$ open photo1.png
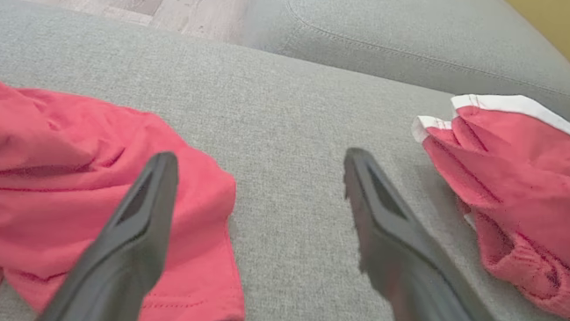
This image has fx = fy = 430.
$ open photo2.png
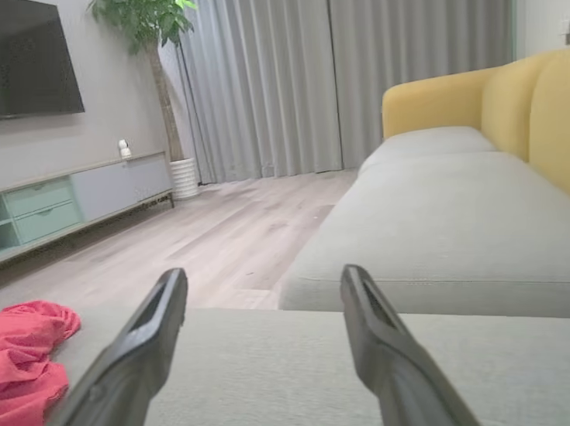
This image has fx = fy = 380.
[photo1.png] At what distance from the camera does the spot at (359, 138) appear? 33 cm.
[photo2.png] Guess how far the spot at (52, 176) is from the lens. 217 cm.
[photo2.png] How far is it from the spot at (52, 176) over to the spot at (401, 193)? 203 cm.
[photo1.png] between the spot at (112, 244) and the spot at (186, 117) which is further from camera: The spot at (186, 117).
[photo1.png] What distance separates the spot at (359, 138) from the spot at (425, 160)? 5 cm.
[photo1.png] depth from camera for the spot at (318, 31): 62 cm.
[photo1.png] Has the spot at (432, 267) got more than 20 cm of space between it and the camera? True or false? False.
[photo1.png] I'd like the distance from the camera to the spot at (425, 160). 33 cm.
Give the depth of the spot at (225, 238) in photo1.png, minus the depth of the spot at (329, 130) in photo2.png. -362 cm.
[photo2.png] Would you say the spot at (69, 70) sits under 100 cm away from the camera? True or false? False.
